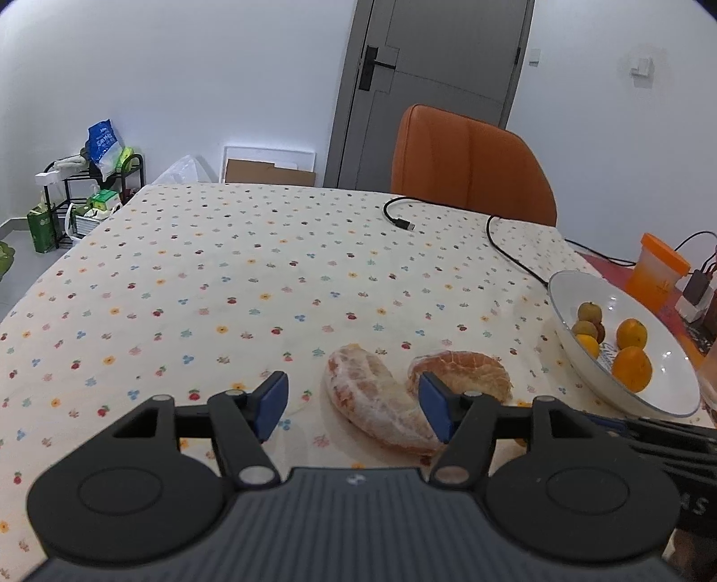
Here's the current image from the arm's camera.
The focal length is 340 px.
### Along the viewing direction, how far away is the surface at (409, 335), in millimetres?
About 241 mm.

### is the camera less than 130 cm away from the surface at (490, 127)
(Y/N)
Y.

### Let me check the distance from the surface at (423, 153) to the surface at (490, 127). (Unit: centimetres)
About 27.1 cm.

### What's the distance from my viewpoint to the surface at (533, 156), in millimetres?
About 672 mm.

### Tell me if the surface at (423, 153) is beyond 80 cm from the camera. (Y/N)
N.

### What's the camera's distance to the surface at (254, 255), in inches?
About 11.4 in.

